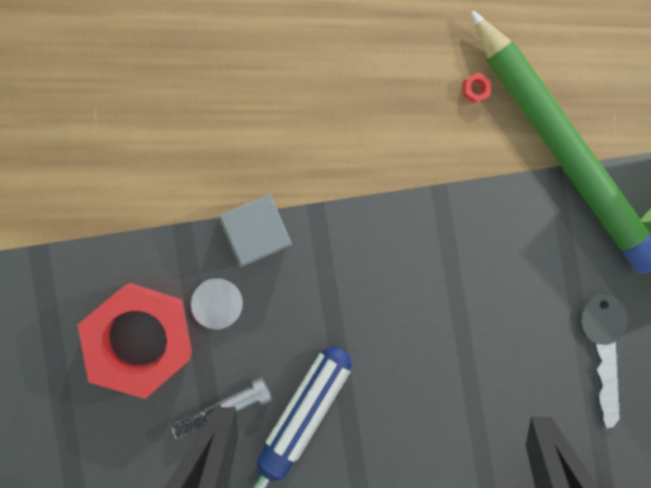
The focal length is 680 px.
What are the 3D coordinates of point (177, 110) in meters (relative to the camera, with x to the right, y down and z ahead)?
(-0.053, -0.048, 0.245)

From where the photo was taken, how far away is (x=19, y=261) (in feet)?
0.78

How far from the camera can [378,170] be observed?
256mm

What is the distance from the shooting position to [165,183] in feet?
0.80

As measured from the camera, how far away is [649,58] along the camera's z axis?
0.27 metres

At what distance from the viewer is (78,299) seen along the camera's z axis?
0.24 m

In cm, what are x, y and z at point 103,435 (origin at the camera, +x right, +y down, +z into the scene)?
(-7.6, 6.6, 24.2)

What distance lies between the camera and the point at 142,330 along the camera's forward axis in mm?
244

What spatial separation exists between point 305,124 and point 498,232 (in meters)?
0.09

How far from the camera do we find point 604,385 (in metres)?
0.27

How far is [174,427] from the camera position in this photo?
0.24m
